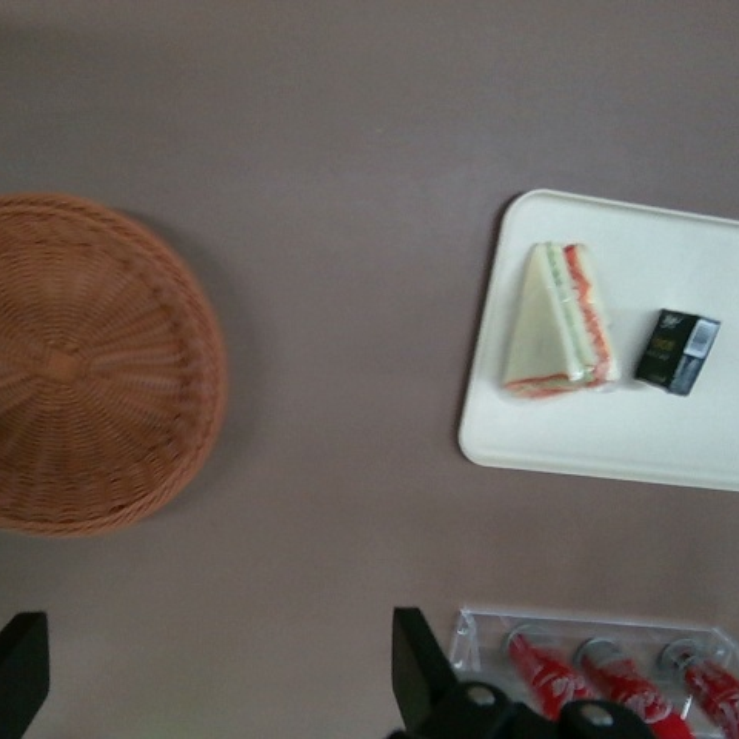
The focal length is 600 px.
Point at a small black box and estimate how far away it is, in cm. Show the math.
Location: (679, 351)
Endpoints: (660, 387), (692, 314)
Span in the image = √((692 - 660)² + (387 - 314)²) = 80 px
True span ≈ 7.1 cm
Distance = focal length · true span / span in the image = 600 · 7.1 / 80 = 53.2 cm
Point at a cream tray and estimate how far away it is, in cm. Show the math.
Location: (718, 447)
Endpoints: (623, 478), (650, 209)
Span in the image = √((650 - 623)² + (478 - 209)²) = 270 px
True span ≈ 26.7 cm
Distance = focal length · true span / span in the image = 600 · 26.7 / 270 = 59.3 cm
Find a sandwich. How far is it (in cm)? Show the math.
Location: (556, 322)
Endpoints: (535, 245), (562, 392)
Span in the image = √((562 - 535)² + (392 - 245)²) = 149 px
True span ≈ 13.9 cm
Distance = focal length · true span / span in the image = 600 · 13.9 / 149 = 56.0 cm
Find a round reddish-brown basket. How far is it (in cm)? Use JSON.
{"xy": [42, 362], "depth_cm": 54.2}
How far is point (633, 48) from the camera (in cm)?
52.0
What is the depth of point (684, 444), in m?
0.609
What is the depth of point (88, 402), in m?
0.551
